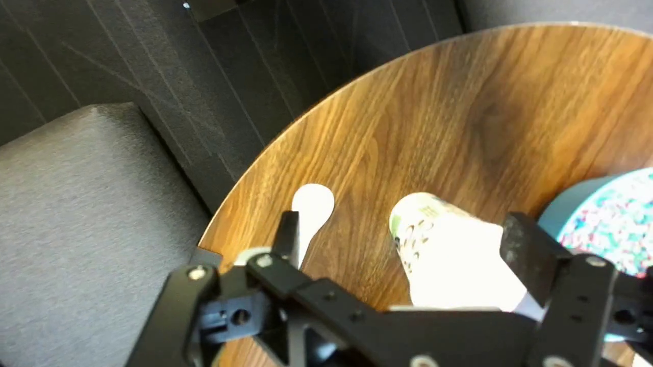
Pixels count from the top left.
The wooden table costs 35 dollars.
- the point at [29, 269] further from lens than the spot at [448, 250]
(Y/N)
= Y
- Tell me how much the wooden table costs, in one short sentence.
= The wooden table costs 35 dollars.
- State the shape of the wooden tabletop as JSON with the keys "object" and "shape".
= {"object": "wooden tabletop", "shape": "round"}
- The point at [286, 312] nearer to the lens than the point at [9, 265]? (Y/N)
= Y
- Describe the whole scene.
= A black gripper reaches over a wooden table with a curved edge, which holds a white spoon, a pale item with a patterned end, and a light blue round object with a speckled pink, white and teal top. Grey upholstered seating and a dark floor with thin pale lines surround the table.
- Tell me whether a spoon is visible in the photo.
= Yes, there is one.
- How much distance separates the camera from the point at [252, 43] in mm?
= 1289
